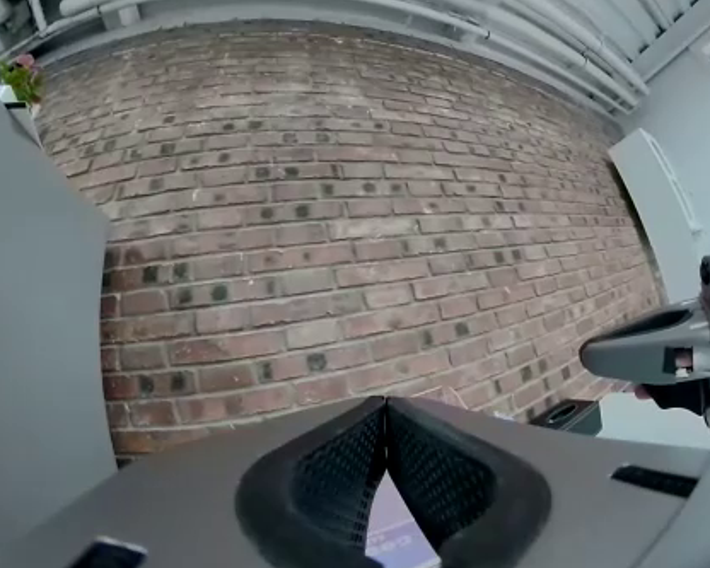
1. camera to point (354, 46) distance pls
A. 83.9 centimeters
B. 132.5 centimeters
A.
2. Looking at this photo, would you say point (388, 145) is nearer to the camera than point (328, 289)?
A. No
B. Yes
A.
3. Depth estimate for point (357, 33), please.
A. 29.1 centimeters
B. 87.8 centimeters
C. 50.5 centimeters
B.
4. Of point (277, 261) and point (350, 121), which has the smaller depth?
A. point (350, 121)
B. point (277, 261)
B.
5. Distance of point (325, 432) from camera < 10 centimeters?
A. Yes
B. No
A.
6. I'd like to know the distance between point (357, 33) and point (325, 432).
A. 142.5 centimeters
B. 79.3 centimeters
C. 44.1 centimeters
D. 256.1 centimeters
A.
